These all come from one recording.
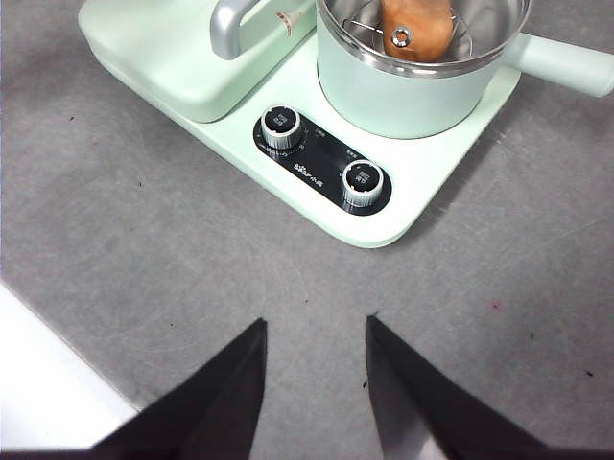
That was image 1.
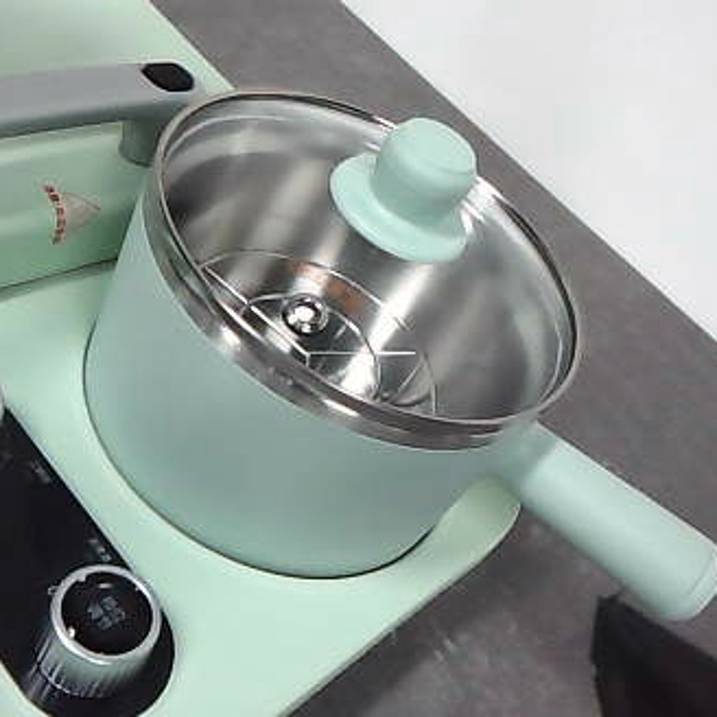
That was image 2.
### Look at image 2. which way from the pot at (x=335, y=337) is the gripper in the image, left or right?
left

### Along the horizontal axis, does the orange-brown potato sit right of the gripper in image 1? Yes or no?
yes

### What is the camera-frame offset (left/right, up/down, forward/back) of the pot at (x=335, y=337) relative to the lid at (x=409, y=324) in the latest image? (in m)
left: 0.029 meters, down: 0.005 meters, back: 0.005 meters

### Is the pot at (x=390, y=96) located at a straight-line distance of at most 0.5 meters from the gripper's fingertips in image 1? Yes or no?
yes

